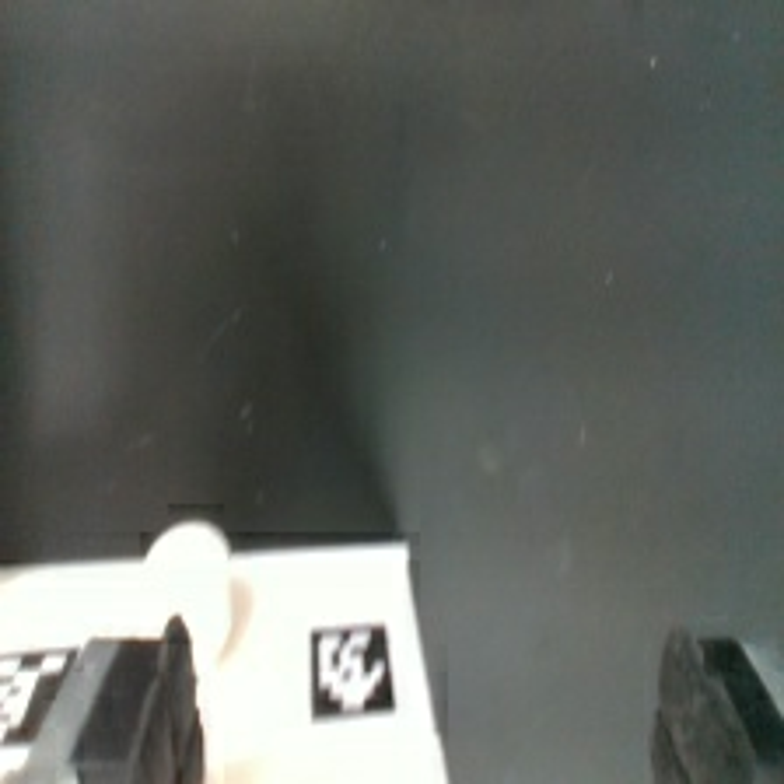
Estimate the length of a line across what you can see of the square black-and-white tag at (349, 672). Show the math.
Physical size ≈ 1.9 cm
Edge pixels: (313, 672), (390, 672)
Size in the image = 390 - 313 = 77 px
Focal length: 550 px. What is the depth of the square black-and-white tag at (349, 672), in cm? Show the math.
Distance from the camera = focal length × physical size / size in the image = 550 × 1.9 / 77 = 13.6 cm
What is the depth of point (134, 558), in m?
0.15
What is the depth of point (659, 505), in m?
0.18
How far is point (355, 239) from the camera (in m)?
0.14
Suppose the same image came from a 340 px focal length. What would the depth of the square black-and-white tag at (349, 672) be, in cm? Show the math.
Distance from the camera = focal length × physical size / size in the image = 340 × 1.9 / 77 = 8.4 cm
